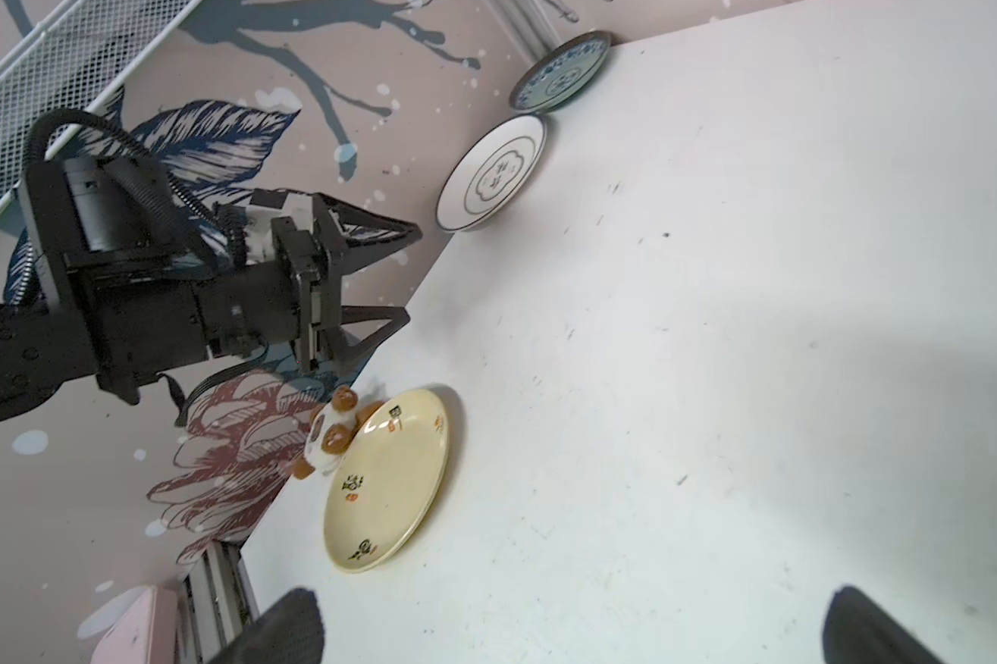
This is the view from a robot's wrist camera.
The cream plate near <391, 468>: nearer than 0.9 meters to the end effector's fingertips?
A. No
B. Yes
B.
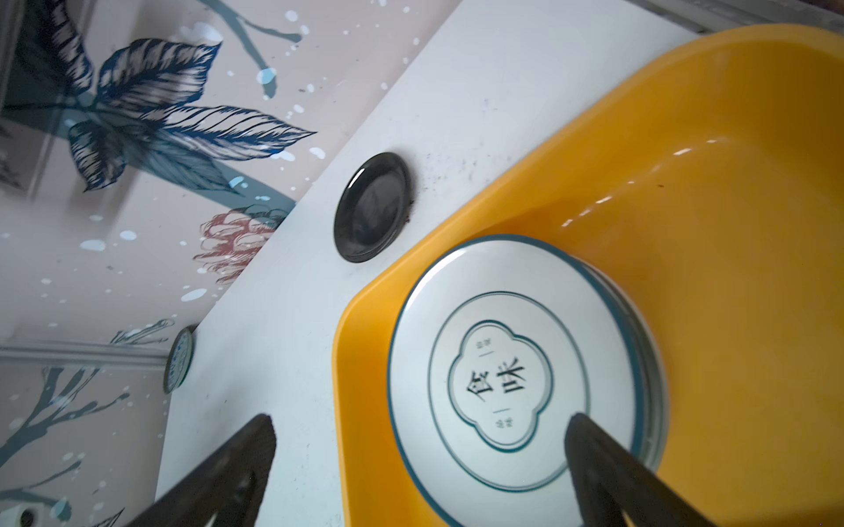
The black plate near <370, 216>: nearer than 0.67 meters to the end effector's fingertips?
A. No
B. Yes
B.
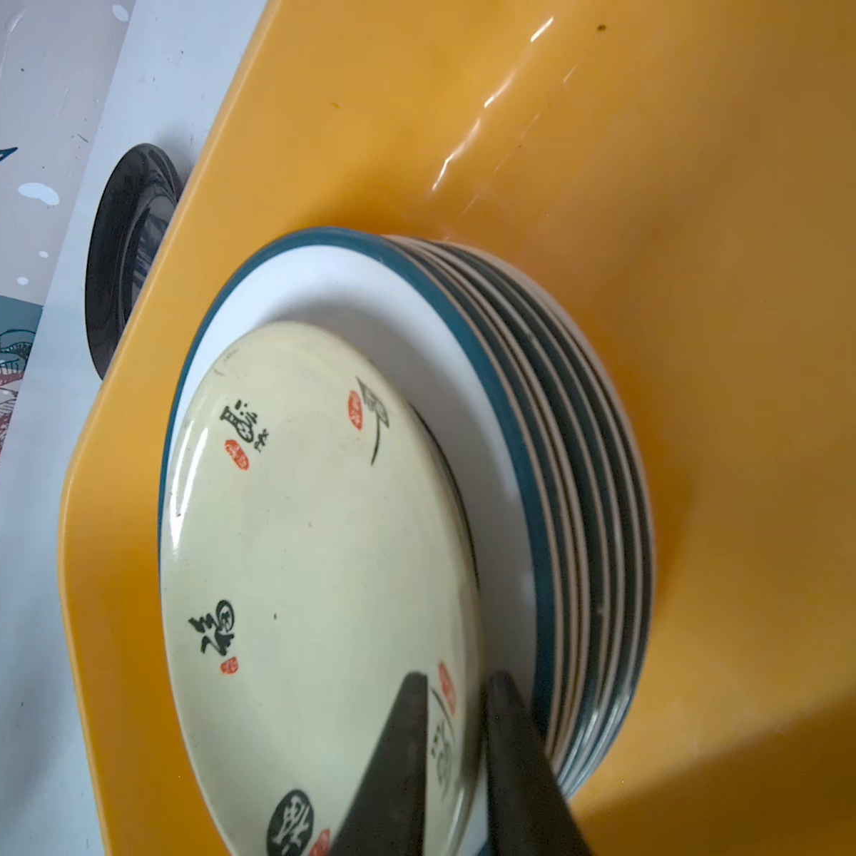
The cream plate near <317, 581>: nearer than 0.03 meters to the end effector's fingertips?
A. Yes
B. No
B.
